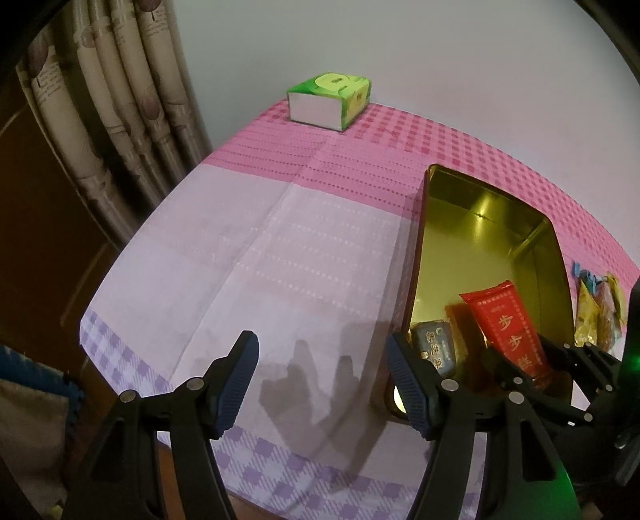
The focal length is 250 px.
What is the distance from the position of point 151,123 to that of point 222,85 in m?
0.222

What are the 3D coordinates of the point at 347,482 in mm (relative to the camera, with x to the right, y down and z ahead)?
(19, 152, 128)

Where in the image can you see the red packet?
[508, 331]

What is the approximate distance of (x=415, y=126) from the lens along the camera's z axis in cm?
36.0

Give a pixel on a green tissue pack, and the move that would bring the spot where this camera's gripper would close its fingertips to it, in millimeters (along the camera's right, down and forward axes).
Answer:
(327, 100), offset (10, -280, 163)

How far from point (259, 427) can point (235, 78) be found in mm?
688

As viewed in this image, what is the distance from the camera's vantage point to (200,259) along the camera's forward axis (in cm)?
21.9

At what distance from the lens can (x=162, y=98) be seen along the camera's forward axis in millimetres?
457

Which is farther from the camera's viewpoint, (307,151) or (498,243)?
(307,151)

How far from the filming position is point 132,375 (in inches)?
6.24

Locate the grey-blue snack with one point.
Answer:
(434, 346)

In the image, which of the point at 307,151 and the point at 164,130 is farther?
the point at 164,130

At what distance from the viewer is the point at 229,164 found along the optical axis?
29.3cm

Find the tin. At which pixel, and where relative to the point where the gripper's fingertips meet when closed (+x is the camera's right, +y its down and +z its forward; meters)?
(415, 282), offset (0.063, -0.027, 0.024)

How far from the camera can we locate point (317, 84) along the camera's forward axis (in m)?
0.304

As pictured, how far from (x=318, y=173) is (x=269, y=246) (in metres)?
0.116

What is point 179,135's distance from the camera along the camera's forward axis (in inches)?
22.78

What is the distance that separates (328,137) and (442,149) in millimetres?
183

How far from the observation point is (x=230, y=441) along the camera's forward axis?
14.1 centimetres

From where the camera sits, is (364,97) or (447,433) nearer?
(447,433)

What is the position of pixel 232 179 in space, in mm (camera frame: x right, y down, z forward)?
(-110, -114, 277)
